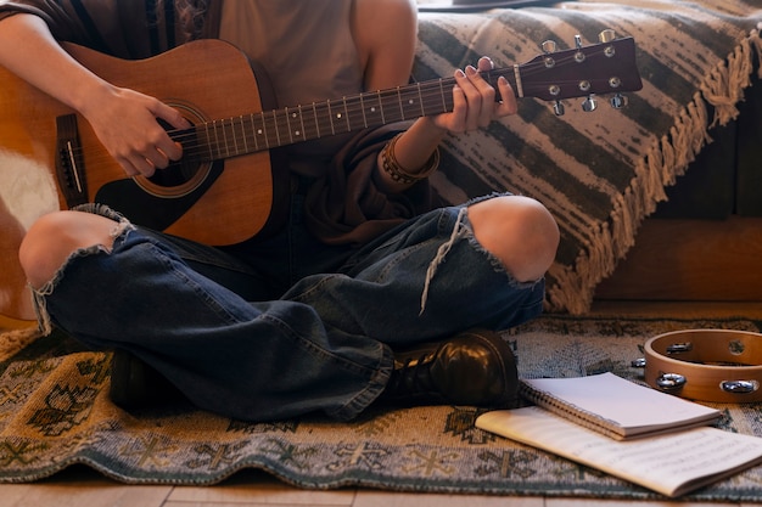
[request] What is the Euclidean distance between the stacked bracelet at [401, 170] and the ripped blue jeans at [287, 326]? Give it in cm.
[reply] 33.8
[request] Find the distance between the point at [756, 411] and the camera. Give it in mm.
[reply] 1970
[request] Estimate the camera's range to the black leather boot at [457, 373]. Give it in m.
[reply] 1.960
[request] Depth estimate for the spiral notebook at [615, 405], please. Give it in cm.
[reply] 192.0
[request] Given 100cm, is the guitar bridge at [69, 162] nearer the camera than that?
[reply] no
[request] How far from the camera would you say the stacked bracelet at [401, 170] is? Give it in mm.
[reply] 2178
